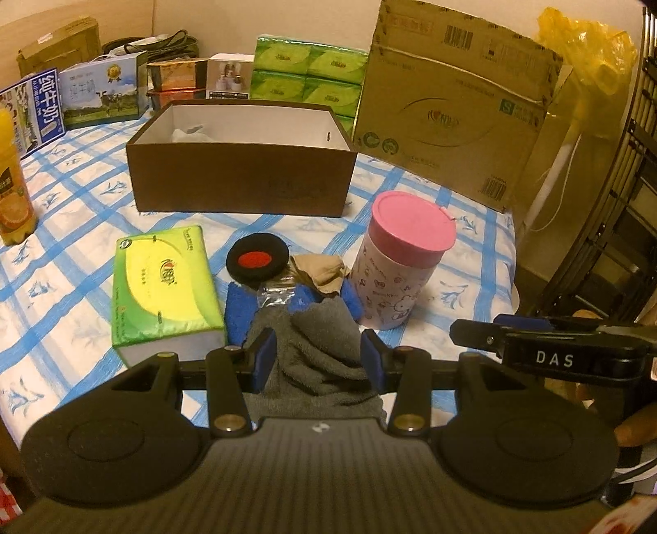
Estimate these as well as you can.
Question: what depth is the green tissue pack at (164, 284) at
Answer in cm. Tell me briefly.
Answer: Looks like 24.4 centimetres.

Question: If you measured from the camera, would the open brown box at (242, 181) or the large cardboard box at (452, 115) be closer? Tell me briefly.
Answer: Pretty sure it's the open brown box.

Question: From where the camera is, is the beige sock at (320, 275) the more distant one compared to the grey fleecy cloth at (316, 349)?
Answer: Yes.

